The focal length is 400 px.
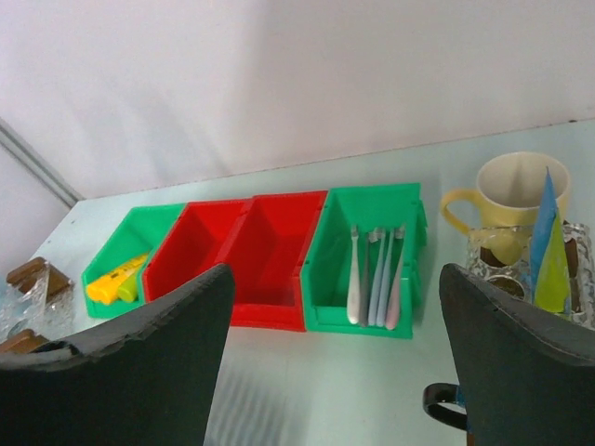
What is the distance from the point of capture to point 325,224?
49.0cm

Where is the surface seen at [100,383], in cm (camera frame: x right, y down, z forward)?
(-3.3, 2.7, 7.0)

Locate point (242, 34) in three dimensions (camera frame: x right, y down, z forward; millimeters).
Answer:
(-82, -284, 614)

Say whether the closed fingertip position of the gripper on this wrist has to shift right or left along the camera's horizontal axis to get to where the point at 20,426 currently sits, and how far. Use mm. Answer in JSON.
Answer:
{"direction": "left", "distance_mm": 52}

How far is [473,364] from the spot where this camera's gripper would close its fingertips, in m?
0.06

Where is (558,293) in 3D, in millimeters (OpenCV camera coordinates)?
(187, 50, 268)

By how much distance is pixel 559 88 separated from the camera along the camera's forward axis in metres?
0.55

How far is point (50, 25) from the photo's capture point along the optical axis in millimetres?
687

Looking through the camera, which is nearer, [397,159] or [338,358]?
[338,358]

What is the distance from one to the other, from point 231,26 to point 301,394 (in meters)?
0.52

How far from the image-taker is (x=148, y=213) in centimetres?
67.9

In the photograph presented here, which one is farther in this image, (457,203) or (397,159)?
(397,159)

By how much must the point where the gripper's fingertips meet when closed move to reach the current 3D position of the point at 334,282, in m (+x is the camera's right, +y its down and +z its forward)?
(0.033, 0.056, 0.353)

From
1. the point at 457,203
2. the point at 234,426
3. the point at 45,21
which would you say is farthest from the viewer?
the point at 45,21

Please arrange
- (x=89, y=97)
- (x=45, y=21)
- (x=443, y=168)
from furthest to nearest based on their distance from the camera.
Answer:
(x=89, y=97)
(x=45, y=21)
(x=443, y=168)

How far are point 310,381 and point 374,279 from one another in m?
0.13

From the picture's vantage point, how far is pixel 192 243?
25.00 inches

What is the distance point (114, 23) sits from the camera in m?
0.65

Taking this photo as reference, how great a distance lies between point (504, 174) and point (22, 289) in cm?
74.0

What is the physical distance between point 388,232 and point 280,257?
0.528 ft

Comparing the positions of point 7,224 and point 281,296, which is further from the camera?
point 7,224

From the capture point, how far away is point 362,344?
445 millimetres

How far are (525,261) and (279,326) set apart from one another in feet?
0.90

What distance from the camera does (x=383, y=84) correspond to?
24.10 inches

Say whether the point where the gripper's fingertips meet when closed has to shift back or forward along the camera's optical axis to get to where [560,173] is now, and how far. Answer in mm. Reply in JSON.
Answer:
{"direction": "forward", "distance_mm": 195}

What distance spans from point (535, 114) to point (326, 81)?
1.085ft

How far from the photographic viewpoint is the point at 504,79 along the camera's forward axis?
1.832ft
